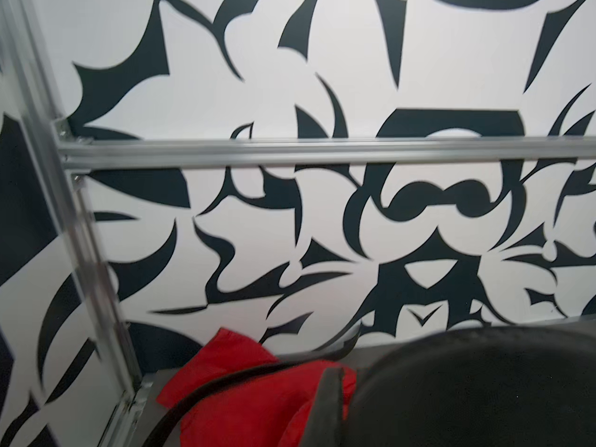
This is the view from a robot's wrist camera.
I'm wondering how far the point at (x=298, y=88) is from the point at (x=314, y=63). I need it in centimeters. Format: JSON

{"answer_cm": 4.1}

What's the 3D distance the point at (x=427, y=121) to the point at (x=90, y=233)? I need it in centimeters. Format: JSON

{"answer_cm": 55.6}

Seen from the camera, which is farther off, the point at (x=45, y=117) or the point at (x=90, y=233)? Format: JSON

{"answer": "point at (x=90, y=233)"}

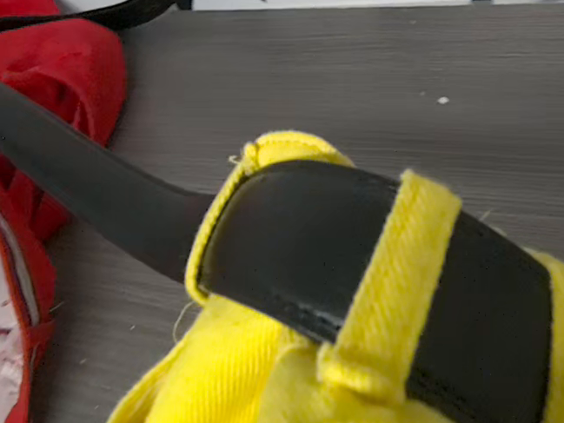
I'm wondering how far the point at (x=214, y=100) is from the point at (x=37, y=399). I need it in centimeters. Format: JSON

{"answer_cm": 28.2}

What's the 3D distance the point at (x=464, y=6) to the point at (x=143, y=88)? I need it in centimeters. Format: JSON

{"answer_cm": 33.9}

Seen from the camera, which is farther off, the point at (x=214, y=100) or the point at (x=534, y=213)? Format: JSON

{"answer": "point at (x=214, y=100)"}

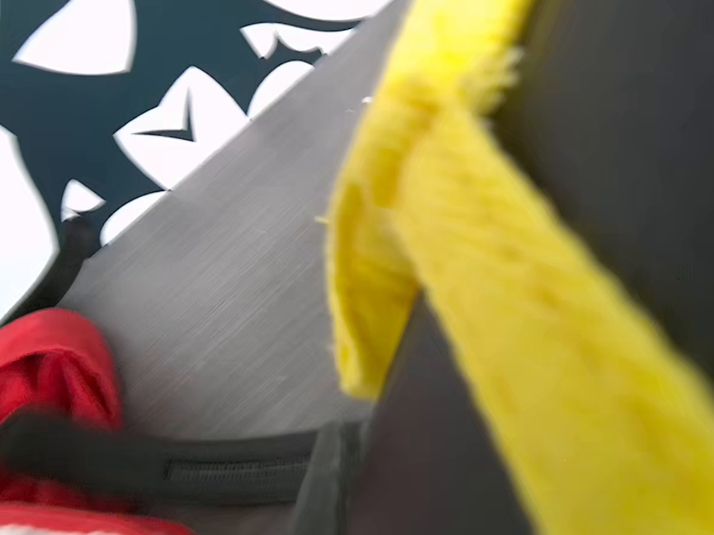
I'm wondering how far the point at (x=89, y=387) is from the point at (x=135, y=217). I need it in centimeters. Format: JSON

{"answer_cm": 21.5}

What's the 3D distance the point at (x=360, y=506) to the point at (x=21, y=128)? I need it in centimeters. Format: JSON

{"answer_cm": 42.8}

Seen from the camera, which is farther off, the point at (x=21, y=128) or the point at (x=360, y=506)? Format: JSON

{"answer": "point at (x=21, y=128)"}

